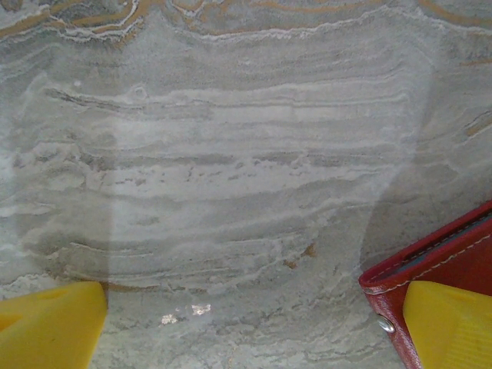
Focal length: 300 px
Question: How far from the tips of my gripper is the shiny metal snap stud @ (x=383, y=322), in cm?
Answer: About 4.4 cm from the shiny metal snap stud @ (x=383, y=322).

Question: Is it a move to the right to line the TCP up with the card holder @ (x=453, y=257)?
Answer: yes

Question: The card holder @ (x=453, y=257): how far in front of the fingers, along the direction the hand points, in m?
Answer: The card holder @ (x=453, y=257): 0.006 m.

